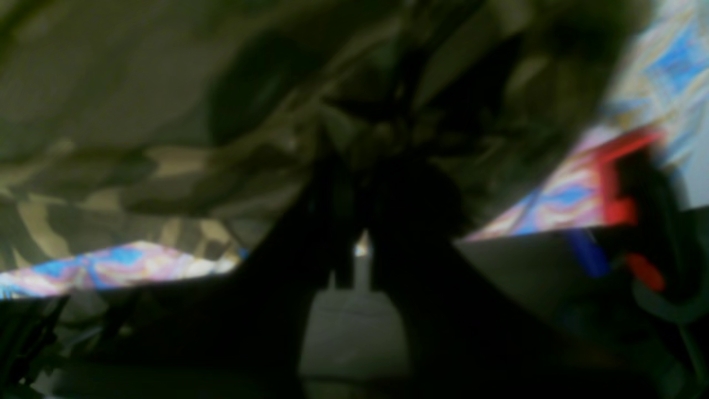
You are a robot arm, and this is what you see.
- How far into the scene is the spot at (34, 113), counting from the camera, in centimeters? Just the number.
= 11.5
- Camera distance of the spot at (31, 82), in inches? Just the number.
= 4.3
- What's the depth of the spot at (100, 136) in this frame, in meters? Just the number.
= 0.121
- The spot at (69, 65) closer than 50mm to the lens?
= no
